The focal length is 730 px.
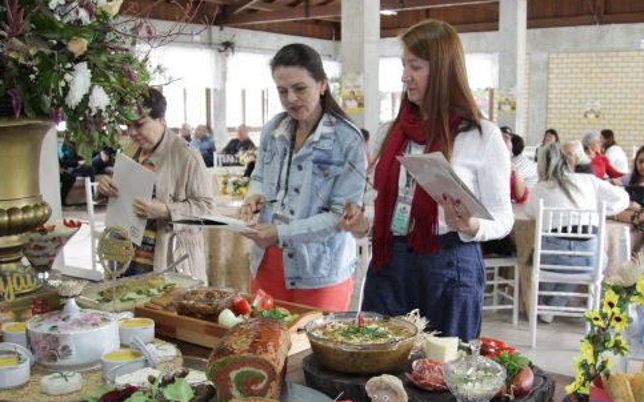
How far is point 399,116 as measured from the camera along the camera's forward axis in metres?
2.13

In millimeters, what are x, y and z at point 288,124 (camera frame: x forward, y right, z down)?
(2366, -107, -246)

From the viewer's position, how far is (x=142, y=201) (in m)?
2.63

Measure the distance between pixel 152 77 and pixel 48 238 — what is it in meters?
0.57

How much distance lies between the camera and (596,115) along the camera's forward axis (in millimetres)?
14704

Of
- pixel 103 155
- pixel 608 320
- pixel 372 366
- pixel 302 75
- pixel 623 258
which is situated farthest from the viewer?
pixel 103 155

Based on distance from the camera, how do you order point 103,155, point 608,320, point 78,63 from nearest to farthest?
1. point 608,320
2. point 78,63
3. point 103,155

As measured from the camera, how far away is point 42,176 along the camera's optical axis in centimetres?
421

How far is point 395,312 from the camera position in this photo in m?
2.05

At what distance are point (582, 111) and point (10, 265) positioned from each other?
47.5 feet

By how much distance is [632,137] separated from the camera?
14373 millimetres

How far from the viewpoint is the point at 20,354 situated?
1.50 meters

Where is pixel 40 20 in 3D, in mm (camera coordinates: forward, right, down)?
(1721, -651, -418)

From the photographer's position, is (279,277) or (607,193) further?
(607,193)

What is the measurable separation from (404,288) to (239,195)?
3812mm

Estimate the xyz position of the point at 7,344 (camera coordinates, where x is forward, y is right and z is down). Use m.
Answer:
(1.54, -0.66, 0.30)

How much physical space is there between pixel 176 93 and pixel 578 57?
8.46 m

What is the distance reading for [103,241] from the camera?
1844mm

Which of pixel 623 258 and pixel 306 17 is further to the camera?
pixel 306 17

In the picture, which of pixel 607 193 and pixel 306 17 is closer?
pixel 607 193

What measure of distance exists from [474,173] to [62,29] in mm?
1100

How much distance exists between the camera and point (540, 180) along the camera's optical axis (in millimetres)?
4887

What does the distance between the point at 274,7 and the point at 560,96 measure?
621cm
